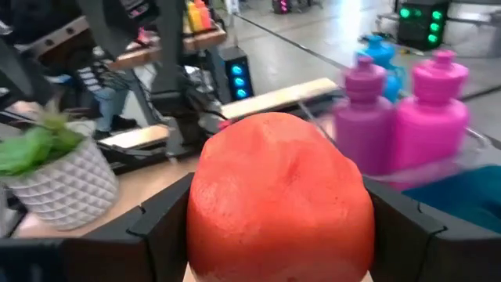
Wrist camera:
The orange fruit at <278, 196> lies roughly 3.8 centimeters from the fingertips.
